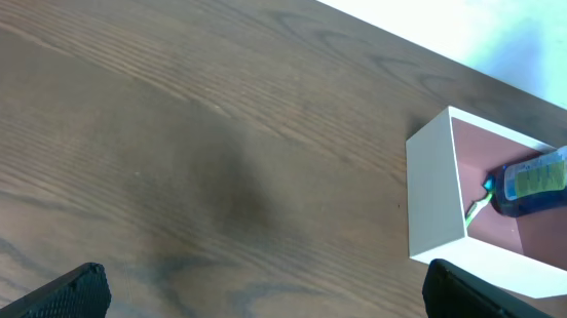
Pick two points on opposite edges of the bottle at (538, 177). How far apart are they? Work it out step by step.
True size ≈ 6.9 cm
Edges: (534, 158), (545, 209)
Size in the image = sqrt((545 - 534)^2 + (209 - 158)^2) = 52 px
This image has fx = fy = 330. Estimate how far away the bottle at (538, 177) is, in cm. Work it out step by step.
Distance from the camera = focal length * true size / size in the image = 330 * 6.9 / 52 = 43.8 cm
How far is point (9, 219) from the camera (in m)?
0.317
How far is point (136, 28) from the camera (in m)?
0.476
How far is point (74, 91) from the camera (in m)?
0.401
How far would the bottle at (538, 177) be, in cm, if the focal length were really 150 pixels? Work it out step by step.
Distance from the camera = focal length * true size / size in the image = 150 * 6.9 / 52 = 19.9 cm
